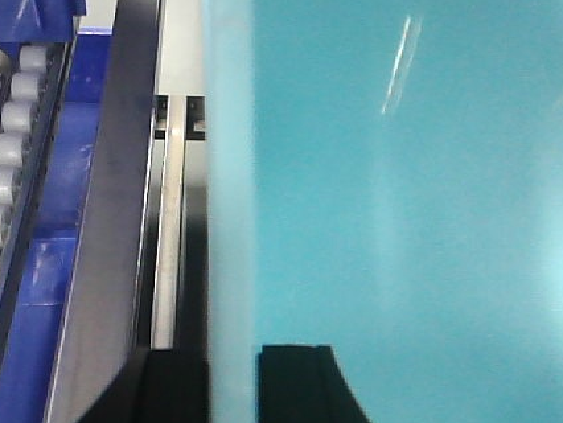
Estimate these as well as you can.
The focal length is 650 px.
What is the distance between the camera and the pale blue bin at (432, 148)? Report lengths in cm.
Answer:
About 21.5 centimeters.
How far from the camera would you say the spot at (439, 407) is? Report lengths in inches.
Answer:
About 8.4 inches.
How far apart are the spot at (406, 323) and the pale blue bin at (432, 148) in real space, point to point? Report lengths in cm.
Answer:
About 5.6 centimeters.
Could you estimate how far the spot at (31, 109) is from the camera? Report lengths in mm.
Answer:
About 444 millimeters.
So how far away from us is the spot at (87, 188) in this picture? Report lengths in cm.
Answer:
About 42.9 centimeters.
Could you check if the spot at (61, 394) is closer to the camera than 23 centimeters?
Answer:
No.
